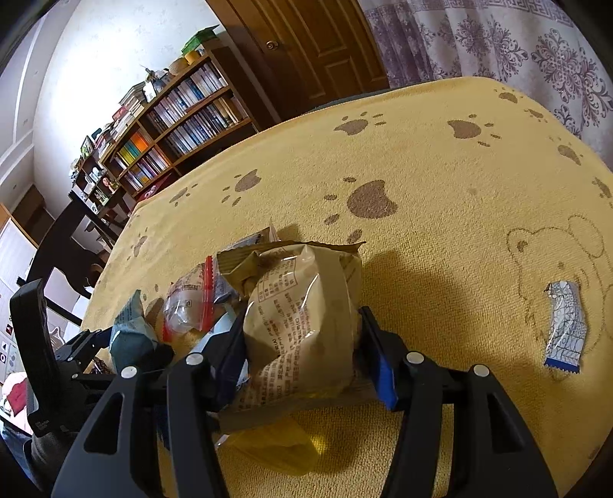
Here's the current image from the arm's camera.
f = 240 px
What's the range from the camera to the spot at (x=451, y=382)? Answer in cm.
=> 6.2 cm
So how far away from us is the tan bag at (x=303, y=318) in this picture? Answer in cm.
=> 8.6 cm
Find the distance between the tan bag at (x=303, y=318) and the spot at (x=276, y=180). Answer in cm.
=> 19.3 cm
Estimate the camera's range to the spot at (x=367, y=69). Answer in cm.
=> 107.1 cm
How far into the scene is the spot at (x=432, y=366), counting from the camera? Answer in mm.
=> 67 mm
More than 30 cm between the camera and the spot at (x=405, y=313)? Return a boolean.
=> false
